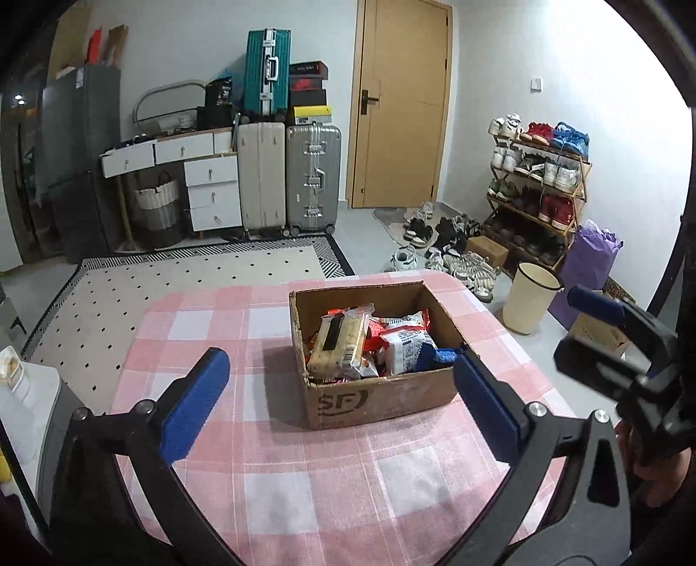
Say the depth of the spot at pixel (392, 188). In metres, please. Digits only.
2.40
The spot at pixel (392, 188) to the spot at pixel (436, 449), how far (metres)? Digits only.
2.40
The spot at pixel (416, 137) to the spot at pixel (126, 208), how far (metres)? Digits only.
2.45
